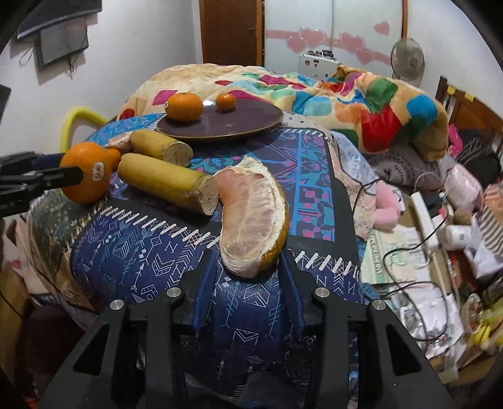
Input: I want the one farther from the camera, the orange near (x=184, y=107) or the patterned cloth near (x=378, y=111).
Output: The patterned cloth
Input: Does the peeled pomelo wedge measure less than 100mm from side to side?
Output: Yes
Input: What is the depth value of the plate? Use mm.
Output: Roughly 298mm
